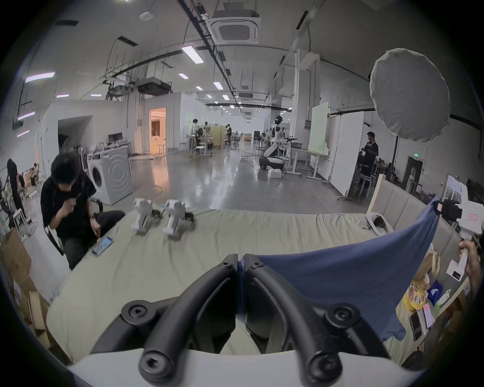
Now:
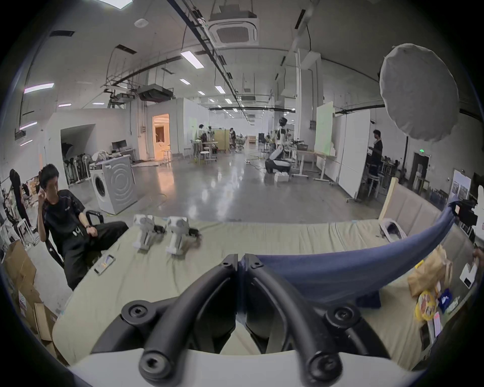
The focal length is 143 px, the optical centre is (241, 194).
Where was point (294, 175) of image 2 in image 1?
[287, 173]
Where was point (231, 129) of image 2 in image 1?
[228, 126]
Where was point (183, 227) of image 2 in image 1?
[180, 210]
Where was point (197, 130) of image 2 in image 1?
[193, 126]
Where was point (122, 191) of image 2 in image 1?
[118, 182]
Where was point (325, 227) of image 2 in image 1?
[312, 217]
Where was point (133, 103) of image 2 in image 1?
[131, 96]
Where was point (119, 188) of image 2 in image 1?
[116, 178]
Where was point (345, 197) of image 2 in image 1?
[336, 195]
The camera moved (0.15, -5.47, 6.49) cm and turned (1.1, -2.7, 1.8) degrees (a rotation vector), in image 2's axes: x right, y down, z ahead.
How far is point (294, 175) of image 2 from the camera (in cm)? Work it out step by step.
Same point in image 1: (287, 173)
Lens distortion: small
Without the rotation = (287, 173) rotated by (-1.1, 2.7, -1.8) degrees = (294, 174)
Parallax in y = 174 - 175 = -1 px, too small to triangulate
Depth ≈ 368.2 cm
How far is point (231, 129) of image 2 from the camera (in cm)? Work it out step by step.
Same point in image 1: (228, 126)
Lens distortion: too large to triangulate
Depth ≈ 603.0 cm
